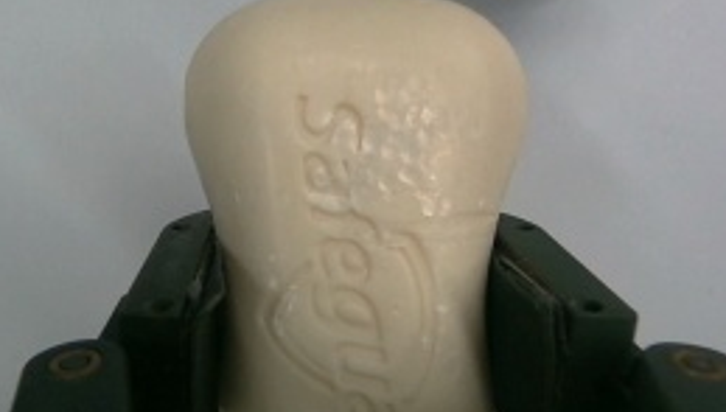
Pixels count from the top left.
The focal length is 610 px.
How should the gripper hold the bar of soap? Grip it firmly but gently at its narrower middle, since soap can be slippery and may dent if squeezed too hard.
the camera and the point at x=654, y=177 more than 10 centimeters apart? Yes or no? yes
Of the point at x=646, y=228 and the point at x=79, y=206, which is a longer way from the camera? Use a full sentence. Between the point at x=646, y=228 and the point at x=79, y=206, the object deeper in the scene is the point at x=646, y=228.
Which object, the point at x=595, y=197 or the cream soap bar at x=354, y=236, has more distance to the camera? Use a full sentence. Between the point at x=595, y=197 and the cream soap bar at x=354, y=236, the object deeper in the scene is the point at x=595, y=197.
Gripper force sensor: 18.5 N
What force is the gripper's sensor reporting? 18.5 N
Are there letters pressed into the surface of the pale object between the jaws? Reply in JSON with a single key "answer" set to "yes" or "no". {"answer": "yes"}
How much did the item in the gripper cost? The photo can't show what it cost, so I can't tell.
